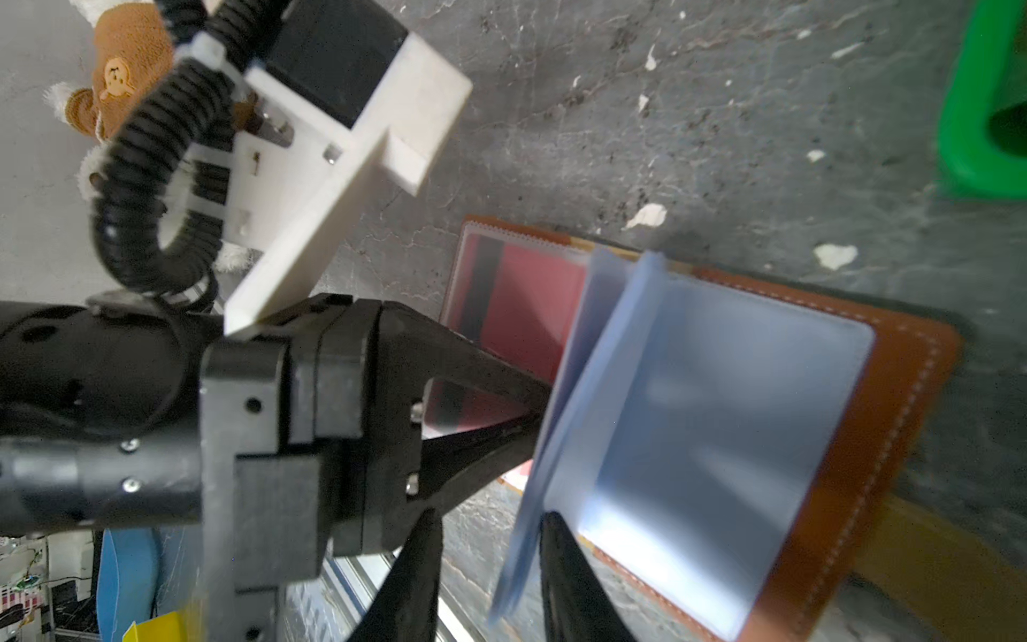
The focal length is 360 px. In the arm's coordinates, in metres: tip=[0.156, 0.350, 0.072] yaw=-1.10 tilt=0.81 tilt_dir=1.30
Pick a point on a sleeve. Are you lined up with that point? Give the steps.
Sleeve: pixel (723, 417)
Going straight down, the gripper lands at: (579, 465)
Gap right in the image ≈ 0.048 m
Gap up in the image ≈ 0.024 m
Image right, in the arm's axes = (cos(yaw), sin(yaw)) = (cos(-1.10), sin(-1.10)) = (0.454, -0.891)
Image up, in the arm's axes = (-sin(yaw), cos(yaw)) = (0.891, 0.454)
Move = gap right × image right + gap up × image up = 0.048 × (0.454, -0.891) + 0.024 × (0.891, 0.454) = (0.043, -0.032) m
Target = tip + move = (0.156, 0.350) + (0.043, -0.032) = (0.199, 0.318) m
Distance to move = √(0.043² + (-0.032)²) = 0.054 m
Lined up (within 0.02 m)? 0.054 ≥ 0.02, so no
